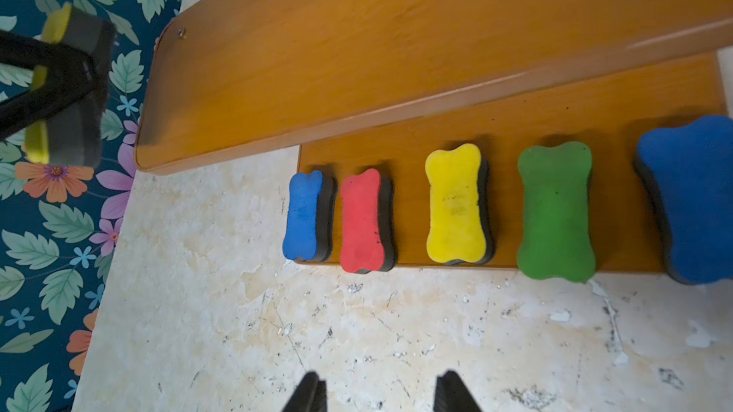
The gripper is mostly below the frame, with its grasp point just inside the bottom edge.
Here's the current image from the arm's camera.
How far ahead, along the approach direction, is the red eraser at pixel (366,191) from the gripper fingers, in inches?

6.4

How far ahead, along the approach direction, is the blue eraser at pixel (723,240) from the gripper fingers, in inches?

2.3

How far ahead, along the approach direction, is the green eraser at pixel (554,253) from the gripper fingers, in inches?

3.3

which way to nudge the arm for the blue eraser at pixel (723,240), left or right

right

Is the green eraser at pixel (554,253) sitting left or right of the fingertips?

right

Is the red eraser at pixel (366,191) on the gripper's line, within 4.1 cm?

Yes.

